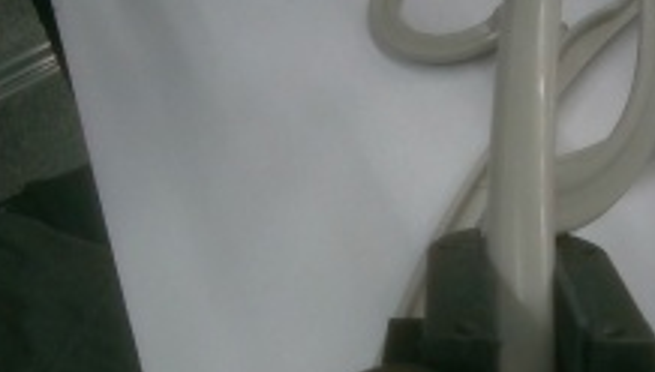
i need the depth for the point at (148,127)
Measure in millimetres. 265 mm
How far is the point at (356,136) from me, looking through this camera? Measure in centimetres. 23.3 cm
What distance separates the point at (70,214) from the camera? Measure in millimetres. 368 mm
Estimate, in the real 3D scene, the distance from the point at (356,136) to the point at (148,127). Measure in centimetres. 8.3 cm
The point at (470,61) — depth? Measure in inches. 9.2 in
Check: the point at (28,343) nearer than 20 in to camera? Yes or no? Yes
